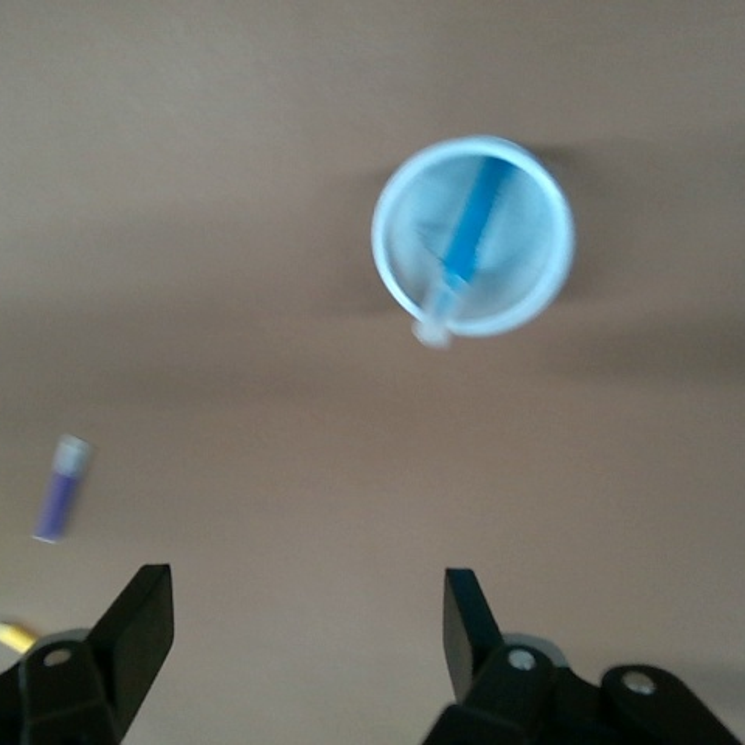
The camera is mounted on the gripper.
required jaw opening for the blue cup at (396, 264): 9.2 cm
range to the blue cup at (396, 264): 31.1 cm
